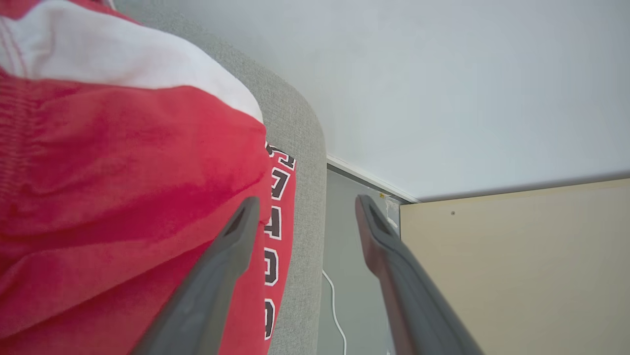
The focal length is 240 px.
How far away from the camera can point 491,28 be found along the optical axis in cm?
28.5

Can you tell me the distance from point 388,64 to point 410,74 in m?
0.041

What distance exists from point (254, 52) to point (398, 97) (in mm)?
244

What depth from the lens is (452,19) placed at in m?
0.282

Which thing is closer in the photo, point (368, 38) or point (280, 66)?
point (368, 38)

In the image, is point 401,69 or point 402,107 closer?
point 401,69

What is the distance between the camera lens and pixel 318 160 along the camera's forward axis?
0.283m

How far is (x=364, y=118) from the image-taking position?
0.474 meters

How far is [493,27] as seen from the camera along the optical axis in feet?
0.928

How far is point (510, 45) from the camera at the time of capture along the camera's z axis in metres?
0.302

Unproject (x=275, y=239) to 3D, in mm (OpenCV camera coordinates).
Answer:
(-31, 34, 194)

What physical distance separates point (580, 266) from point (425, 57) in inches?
26.24

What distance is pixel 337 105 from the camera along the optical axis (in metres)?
0.442

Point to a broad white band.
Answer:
(123,54)

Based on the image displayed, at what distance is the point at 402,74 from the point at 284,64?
182 mm

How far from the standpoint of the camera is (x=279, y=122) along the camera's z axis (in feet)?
0.816

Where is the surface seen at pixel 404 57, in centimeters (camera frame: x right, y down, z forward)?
(12.8, -19.8, 34.0)

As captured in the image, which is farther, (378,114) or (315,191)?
(378,114)
